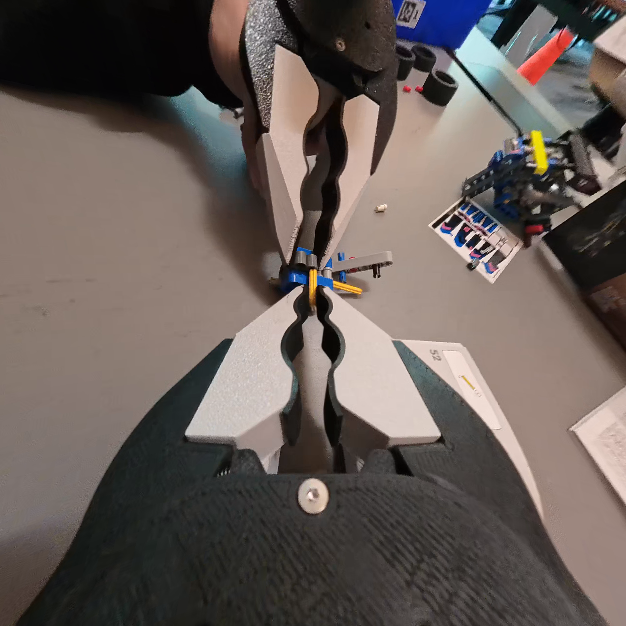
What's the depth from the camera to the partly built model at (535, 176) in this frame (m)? 0.249 meters
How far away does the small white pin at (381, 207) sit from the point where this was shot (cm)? 23.7 centimeters
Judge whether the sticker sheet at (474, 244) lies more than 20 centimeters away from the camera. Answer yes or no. yes
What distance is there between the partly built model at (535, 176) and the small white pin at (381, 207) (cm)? 15.4 centimeters
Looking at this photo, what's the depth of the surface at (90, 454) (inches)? 4.7 inches
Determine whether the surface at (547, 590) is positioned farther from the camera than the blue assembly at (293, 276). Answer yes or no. no
